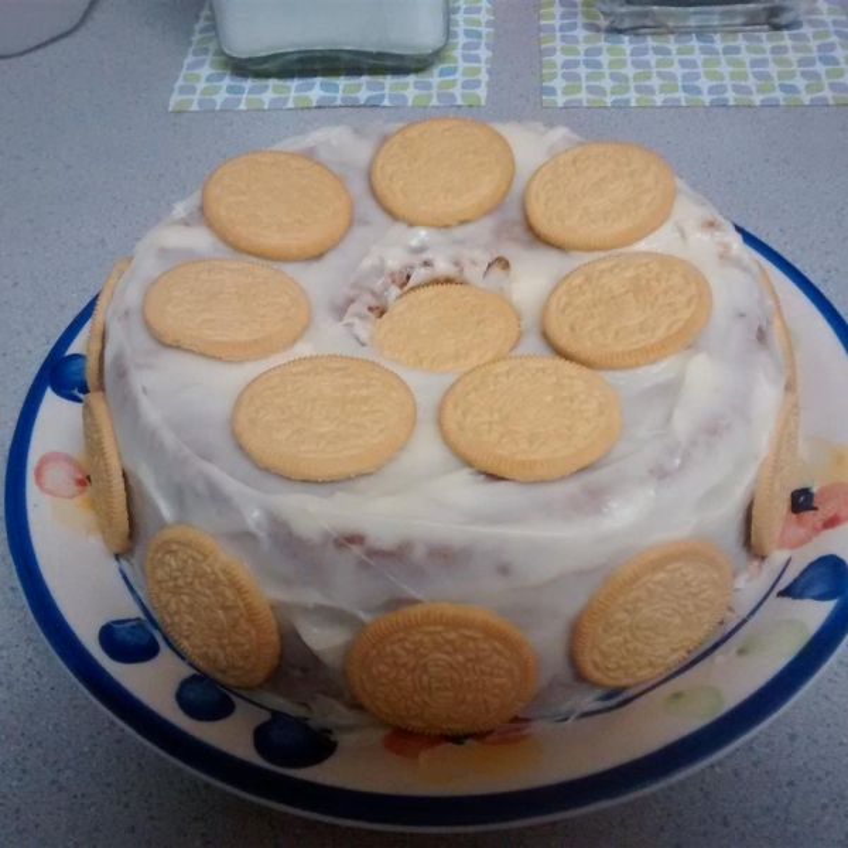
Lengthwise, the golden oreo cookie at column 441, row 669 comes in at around 4.7 centimetres.
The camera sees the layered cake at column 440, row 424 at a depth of 41.4 centimetres.
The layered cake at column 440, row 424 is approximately 18.4 centimetres in width.
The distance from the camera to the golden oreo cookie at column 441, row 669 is 40.0 centimetres.
